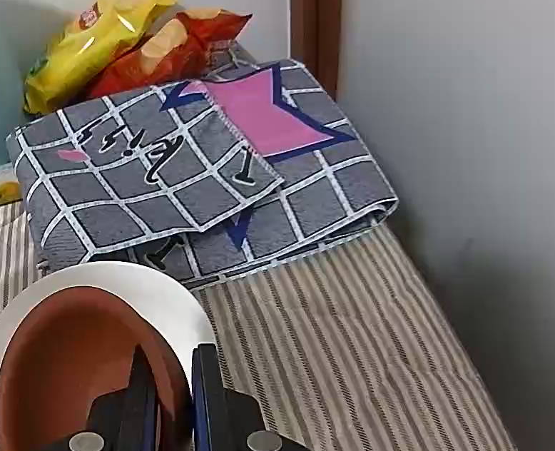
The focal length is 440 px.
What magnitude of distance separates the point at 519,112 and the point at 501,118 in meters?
0.022

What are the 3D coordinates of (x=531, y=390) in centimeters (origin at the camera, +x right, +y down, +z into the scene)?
(25.6, 15.0, 35.4)

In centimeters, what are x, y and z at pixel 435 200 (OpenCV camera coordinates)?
(17.6, -2.8, 46.4)

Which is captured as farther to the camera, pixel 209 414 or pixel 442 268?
pixel 442 268

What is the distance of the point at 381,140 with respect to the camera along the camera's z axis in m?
0.537

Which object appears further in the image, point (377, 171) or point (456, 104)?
point (456, 104)

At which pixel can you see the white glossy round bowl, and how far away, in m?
(166, 301), 0.223 m

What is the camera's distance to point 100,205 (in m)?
0.266

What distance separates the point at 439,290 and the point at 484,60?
263mm

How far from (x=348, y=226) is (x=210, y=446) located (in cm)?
25.8

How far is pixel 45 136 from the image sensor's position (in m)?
0.310

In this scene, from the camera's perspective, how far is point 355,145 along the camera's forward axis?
336mm

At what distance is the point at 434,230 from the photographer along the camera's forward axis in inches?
18.87

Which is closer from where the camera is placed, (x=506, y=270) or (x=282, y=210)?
(x=282, y=210)

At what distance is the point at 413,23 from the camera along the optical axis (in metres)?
0.404

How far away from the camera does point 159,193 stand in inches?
11.99

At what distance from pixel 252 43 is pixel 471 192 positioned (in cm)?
35.0

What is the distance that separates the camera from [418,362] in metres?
0.266
